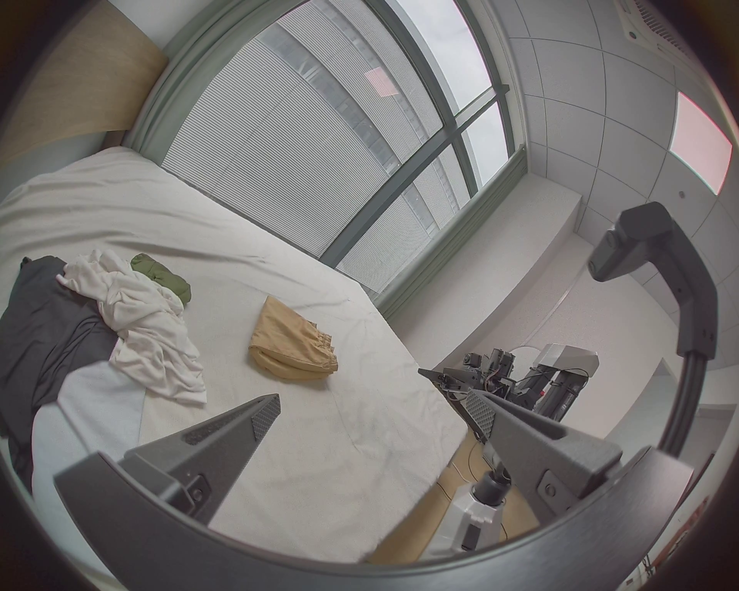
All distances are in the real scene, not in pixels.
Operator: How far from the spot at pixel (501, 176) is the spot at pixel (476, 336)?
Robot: approx. 1.82 meters
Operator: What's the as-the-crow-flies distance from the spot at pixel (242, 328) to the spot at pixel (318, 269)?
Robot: approx. 0.90 meters
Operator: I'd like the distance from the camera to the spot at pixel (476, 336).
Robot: approx. 2.04 meters
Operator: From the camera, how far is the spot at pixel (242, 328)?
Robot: approx. 0.46 meters
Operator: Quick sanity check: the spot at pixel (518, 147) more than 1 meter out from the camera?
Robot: yes
